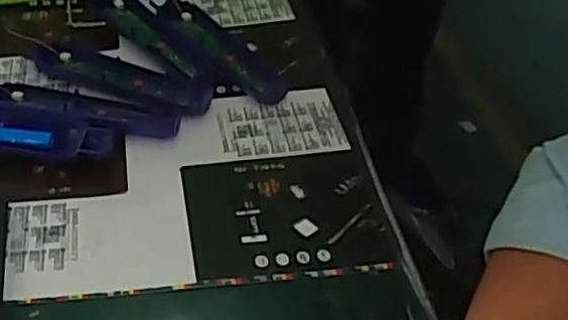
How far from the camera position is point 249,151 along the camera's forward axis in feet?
1.666

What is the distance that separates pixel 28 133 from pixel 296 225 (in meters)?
0.213

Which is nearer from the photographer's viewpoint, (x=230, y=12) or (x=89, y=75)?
(x=89, y=75)

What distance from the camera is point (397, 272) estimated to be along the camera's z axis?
0.443 meters

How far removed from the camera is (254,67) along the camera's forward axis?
0.571 m

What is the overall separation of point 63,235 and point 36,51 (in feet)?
0.638

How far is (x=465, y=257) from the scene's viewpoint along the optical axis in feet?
4.853

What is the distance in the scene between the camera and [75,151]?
469 millimetres

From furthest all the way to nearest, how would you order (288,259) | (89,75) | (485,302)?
(89,75) → (288,259) → (485,302)

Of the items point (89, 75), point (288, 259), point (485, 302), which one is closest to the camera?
point (485, 302)

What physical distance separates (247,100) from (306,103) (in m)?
0.048

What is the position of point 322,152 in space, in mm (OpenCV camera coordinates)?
(27, -6, 515)

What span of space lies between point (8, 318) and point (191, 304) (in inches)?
4.51

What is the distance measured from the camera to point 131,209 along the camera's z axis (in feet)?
1.494

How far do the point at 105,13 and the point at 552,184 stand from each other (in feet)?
1.333

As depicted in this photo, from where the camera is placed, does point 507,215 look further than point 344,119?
No

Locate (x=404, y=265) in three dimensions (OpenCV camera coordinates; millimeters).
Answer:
(74, 66, 446)

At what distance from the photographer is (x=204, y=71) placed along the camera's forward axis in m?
0.554

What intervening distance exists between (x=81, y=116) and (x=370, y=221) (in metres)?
0.227

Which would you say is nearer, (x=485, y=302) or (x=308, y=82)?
(x=485, y=302)

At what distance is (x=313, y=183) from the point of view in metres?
0.492

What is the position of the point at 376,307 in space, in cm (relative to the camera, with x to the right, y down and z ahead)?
(5.4, 8.9, 42.6)

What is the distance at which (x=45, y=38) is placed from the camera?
597 millimetres
